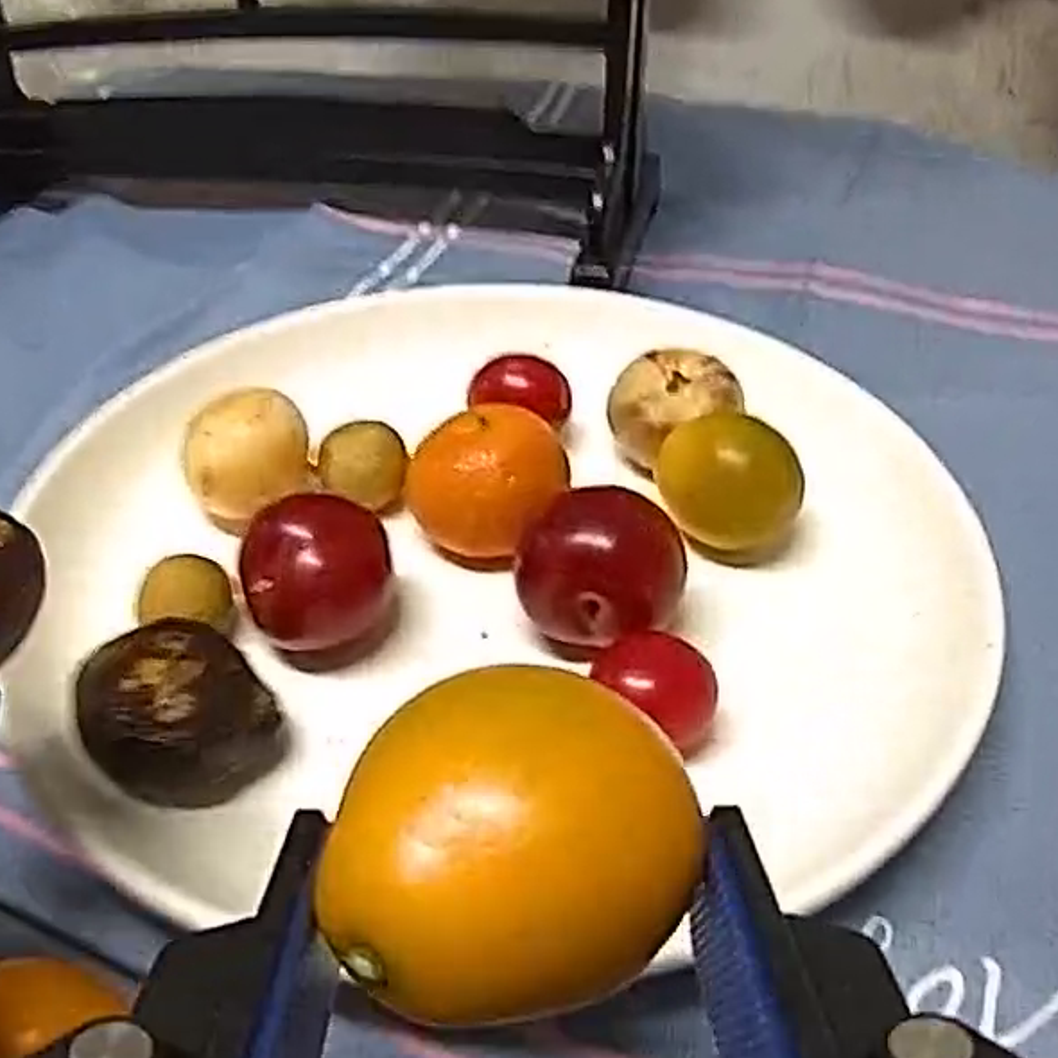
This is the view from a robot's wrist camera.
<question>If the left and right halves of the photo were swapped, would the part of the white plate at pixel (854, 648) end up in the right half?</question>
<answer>No</answer>
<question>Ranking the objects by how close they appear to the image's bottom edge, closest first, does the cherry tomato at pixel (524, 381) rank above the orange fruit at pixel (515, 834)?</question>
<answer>No</answer>
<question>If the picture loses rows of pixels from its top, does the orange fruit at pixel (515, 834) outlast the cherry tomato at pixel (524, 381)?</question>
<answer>Yes</answer>
